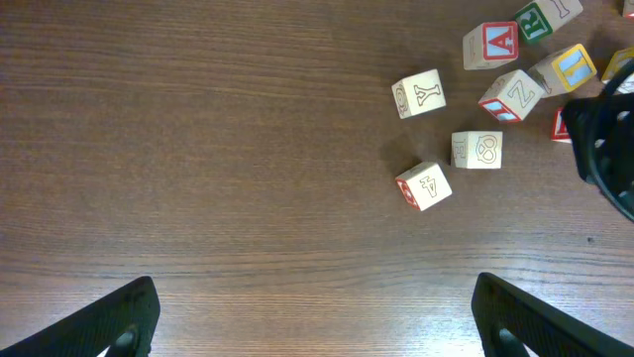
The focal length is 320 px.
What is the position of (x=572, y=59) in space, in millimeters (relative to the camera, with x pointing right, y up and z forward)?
(209, 99, 262)

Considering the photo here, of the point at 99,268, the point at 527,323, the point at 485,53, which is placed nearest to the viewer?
the point at 527,323

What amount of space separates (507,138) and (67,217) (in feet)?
1.309

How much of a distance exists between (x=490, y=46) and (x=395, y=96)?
0.083m

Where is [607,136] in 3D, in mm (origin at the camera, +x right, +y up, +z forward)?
(200, 30, 220)

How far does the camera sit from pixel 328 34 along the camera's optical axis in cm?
27.8

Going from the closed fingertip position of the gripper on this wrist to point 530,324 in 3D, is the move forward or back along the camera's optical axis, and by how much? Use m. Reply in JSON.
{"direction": "back", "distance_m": 0.024}

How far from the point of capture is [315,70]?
280 mm

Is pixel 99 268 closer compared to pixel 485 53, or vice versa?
pixel 485 53

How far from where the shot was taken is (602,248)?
0.310 metres

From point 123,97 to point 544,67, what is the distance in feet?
1.176

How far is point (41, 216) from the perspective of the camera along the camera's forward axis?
27.4 cm

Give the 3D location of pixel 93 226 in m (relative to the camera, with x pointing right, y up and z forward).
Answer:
(-0.195, -0.041, 0.277)

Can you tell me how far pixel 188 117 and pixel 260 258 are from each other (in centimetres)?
13.8

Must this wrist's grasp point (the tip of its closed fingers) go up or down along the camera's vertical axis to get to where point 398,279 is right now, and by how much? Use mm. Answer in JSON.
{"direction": "down", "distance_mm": 59}

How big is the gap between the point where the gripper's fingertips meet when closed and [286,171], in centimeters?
19.6

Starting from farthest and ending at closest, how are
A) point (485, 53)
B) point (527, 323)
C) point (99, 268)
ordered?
point (99, 268)
point (485, 53)
point (527, 323)

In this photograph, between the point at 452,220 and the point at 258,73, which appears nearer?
the point at 258,73

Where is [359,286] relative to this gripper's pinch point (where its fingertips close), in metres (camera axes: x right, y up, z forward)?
(0.039, -0.065, 0.202)

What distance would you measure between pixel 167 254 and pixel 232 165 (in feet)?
0.321

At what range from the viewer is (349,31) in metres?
0.279

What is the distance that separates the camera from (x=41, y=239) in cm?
27.5

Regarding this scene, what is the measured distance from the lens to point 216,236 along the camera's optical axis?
0.934 feet

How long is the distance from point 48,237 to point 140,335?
0.871ft

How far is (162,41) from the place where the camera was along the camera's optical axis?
0.886ft

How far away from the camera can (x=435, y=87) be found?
257 millimetres

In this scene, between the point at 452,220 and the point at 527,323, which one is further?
the point at 452,220
